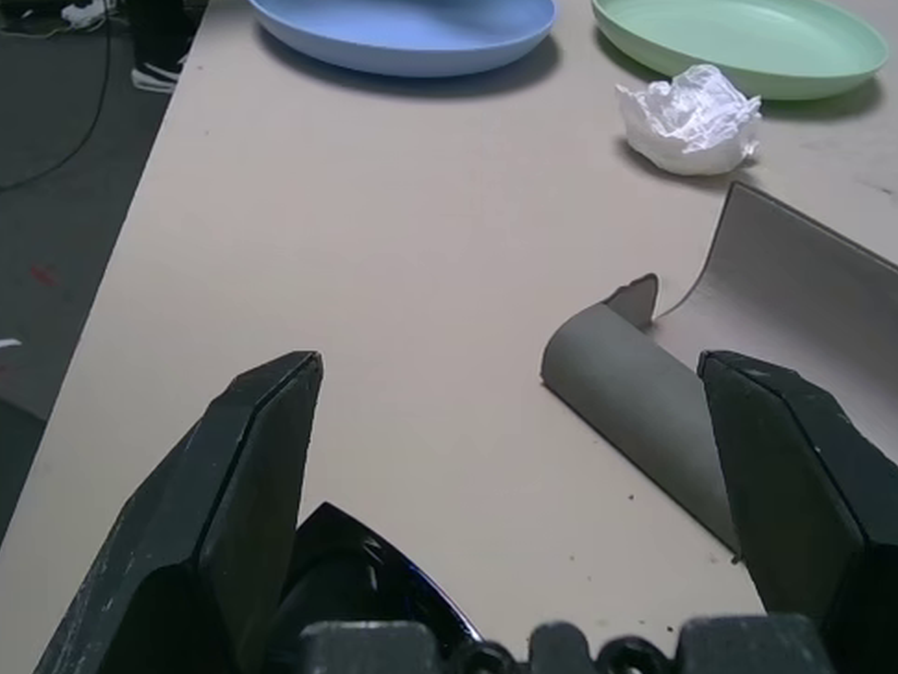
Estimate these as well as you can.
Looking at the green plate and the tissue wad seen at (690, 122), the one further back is the green plate.
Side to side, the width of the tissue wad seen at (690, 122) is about 61 mm.
